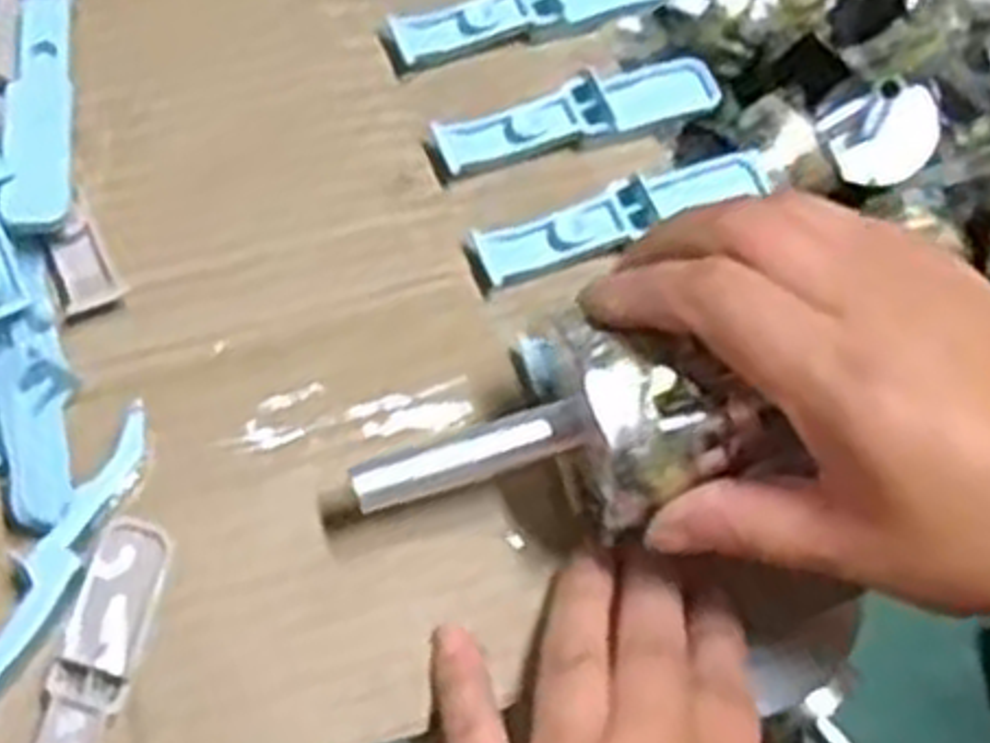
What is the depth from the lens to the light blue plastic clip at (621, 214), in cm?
46.0
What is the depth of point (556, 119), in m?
0.476
